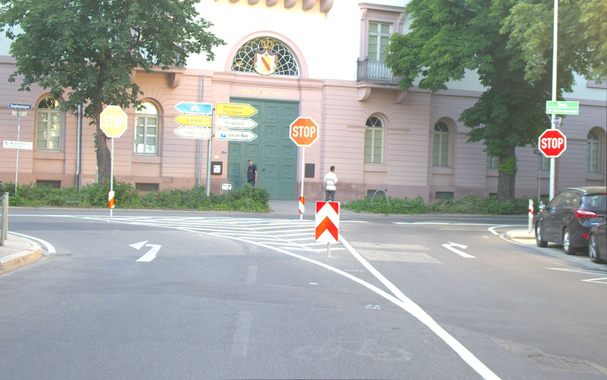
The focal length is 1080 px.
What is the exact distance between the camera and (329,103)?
49565mm

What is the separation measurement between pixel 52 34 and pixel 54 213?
9.51 m

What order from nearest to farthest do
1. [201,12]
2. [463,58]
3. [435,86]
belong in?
[201,12], [463,58], [435,86]

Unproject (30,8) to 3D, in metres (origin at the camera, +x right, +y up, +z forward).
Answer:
(-9.39, 6.11, 37.53)

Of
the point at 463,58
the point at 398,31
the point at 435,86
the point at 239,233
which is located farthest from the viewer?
the point at 398,31

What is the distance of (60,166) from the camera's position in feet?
148

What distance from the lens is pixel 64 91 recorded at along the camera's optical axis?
44976 mm

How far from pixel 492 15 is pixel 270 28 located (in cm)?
1069

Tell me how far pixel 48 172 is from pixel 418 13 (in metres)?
17.1

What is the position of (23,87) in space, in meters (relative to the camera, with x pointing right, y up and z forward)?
(-11.35, 3.99, 44.27)

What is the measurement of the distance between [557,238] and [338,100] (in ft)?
79.6

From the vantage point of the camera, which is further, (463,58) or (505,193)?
(505,193)

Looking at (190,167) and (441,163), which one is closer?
(190,167)

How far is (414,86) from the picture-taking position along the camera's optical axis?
46.8m

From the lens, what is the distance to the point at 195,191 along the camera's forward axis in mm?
42567

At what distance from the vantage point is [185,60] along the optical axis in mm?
46309

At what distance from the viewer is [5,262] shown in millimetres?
16570

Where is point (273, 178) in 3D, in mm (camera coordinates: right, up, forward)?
(-1266, 349, 48983)

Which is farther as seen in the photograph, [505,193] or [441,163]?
[441,163]

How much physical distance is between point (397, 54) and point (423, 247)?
2324cm

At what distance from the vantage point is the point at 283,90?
1928 inches

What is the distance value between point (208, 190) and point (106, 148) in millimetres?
5524

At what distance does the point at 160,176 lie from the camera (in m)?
45.9
